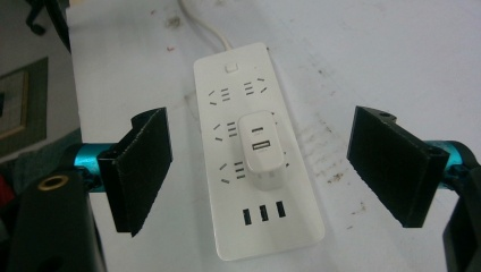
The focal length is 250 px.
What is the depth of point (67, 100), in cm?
136.7
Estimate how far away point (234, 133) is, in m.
0.237
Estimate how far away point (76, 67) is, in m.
0.372
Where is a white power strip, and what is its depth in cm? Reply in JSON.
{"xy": [266, 215], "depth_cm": 19.8}
